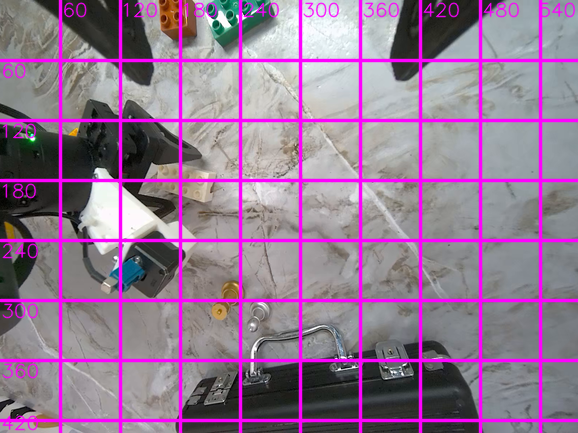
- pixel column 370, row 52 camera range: 23.6 cm.
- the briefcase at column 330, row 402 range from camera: 23.5 cm.
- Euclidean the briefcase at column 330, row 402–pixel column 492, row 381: 17.3 cm.
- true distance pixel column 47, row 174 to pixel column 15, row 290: 7.6 cm.
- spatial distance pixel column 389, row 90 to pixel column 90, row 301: 46.9 cm.
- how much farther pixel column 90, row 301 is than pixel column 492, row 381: 7.6 cm.
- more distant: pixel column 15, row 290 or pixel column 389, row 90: Pixel column 389, row 90.
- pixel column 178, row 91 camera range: 27.2 cm.
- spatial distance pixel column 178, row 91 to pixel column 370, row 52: 21.2 cm.
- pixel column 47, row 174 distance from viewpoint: 15.3 cm.
